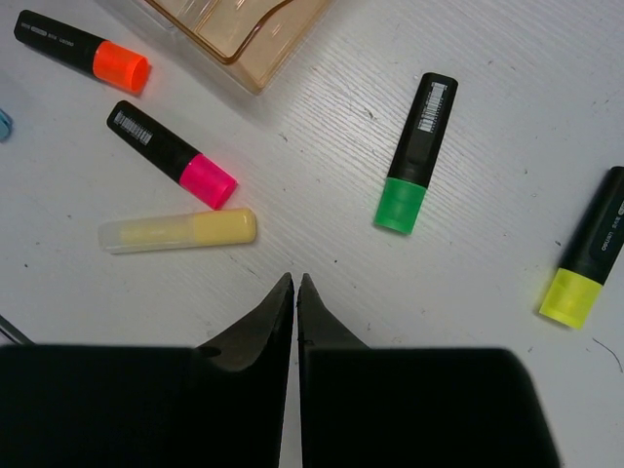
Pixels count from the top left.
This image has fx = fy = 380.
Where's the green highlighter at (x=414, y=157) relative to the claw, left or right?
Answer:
Right for the green highlighter at (x=414, y=157).
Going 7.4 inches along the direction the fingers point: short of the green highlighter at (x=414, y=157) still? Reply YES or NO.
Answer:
NO.
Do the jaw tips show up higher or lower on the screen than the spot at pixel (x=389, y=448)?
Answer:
The jaw tips are higher in the camera image.
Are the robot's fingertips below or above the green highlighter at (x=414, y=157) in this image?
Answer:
In the image, the robot's fingertips are below the green highlighter at (x=414, y=157).
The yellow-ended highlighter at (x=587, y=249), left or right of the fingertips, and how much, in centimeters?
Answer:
17.8 centimeters to the right or so.
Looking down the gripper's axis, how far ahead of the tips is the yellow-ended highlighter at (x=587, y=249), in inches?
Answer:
Around 2.5 inches forward.
